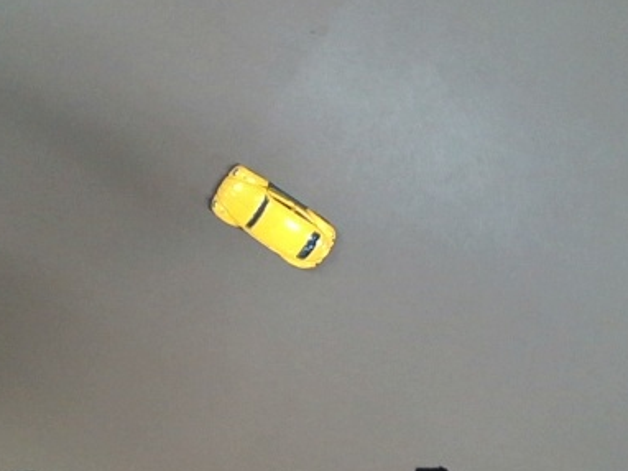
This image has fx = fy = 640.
**Question:** How far is the spot at (79,206) from me, looking through this camera?
**Answer:** 20.6 in, roughly.

**Question:** What's the range from the camera to the spot at (63,186)?
**Answer:** The camera is 20.5 in from the spot at (63,186).

**Question:** Give an estimate of the distance between the spot at (355,168) and the spot at (239,381).
**Answer:** Approximately 8.3 in.

**Question:** How far does the camera sit from the spot at (372,340)?
**Answer:** The camera is 22.0 in from the spot at (372,340).

**Question:** what depth is the spot at (239,381) at
**Answer:** The camera is 22.0 in from the spot at (239,381).

